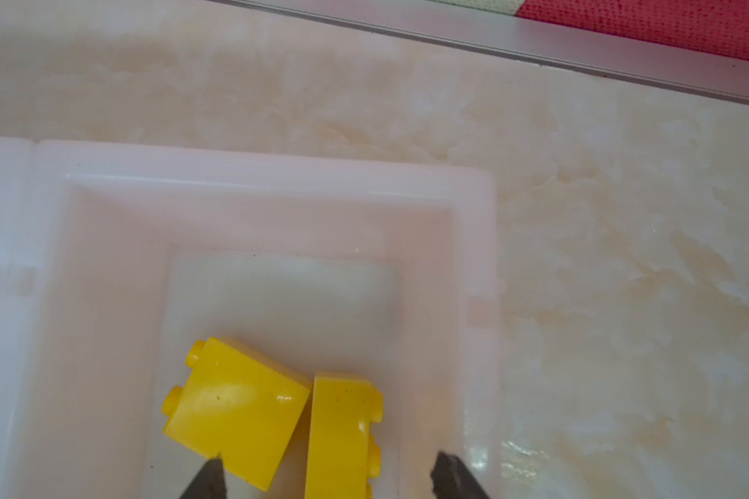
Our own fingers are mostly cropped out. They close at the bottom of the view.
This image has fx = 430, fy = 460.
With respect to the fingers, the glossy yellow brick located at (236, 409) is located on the left.
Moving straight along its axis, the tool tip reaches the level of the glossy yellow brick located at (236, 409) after 1.6 in.
